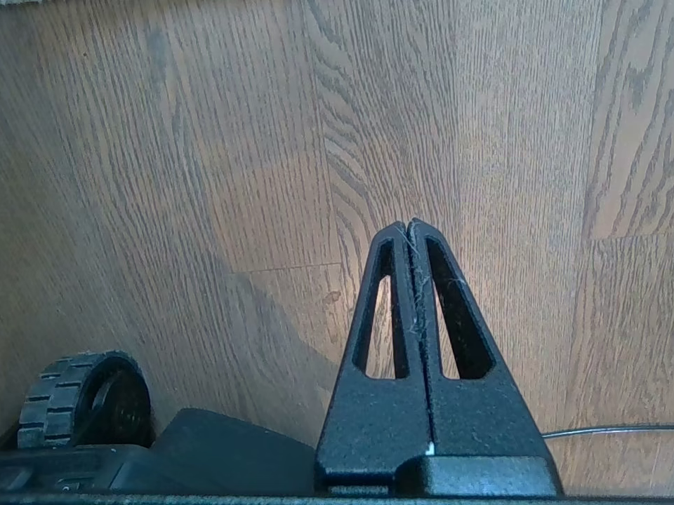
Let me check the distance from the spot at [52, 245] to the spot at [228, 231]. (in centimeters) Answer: It comes to 19 cm.
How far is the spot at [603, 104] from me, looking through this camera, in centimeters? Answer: I'd say 39 cm.
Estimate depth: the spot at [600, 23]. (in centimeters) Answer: Somewhere near 37 cm.
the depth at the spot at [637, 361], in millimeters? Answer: About 492 mm from the camera.
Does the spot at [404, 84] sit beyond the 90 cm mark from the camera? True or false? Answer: false
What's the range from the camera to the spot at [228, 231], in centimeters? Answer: I'd estimate 48 cm.
